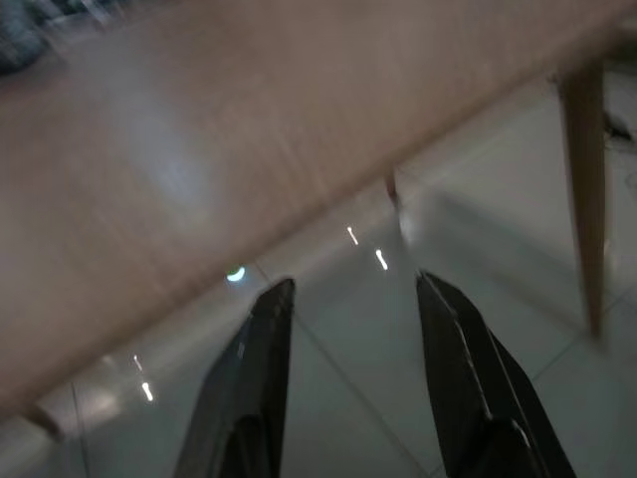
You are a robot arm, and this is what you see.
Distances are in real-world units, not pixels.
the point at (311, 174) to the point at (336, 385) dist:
773 mm
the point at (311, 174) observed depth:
220 mm
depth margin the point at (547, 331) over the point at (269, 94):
612 mm
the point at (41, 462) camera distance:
931 mm
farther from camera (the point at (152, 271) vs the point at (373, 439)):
the point at (373, 439)
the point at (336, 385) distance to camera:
905 mm
